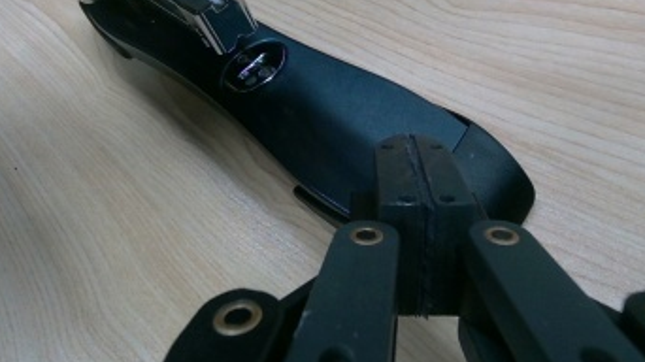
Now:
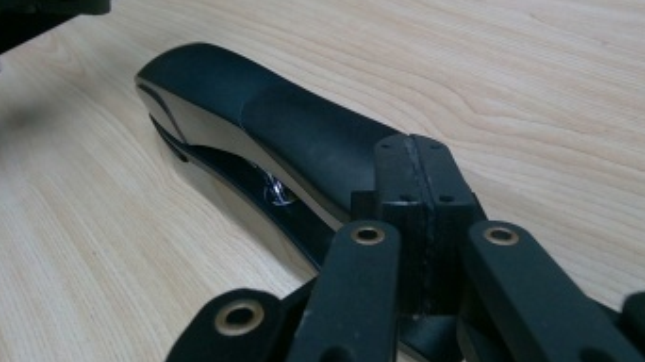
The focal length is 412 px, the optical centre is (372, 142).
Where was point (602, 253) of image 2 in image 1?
out of view
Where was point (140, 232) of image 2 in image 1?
[72, 142]
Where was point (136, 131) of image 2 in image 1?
[71, 28]
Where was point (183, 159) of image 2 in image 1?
[127, 56]
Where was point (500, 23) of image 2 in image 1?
out of view
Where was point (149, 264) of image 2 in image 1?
[82, 178]
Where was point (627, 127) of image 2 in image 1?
out of view
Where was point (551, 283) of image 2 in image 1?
on the gripper
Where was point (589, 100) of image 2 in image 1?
out of view
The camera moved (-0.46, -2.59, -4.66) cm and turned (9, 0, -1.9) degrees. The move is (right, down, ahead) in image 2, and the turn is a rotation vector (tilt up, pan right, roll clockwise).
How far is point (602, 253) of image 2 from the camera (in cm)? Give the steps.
Same point in image 1: out of view, so can't triangulate
Depth by eye ≈ 17.0 cm
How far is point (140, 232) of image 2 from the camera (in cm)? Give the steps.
Same point in image 1: (72, 142)
Lens distortion: small
With the camera's turn undone = (72, 142) rotated by (-9, 0, 1.9) degrees = (68, 197)
Disparity in x = 68 - 140 = -72 px
Pixels from centre = 68 - 372 = -304 px
Depth = (focal length · move right - pixels from centre · move ahead) / disparity = (412 · (-0.46) - (-304) · (-4.66)) / (-72) = (-189.52 - 1416.64) / (-72) = -1606.16 / (-72) = 22.3 cm
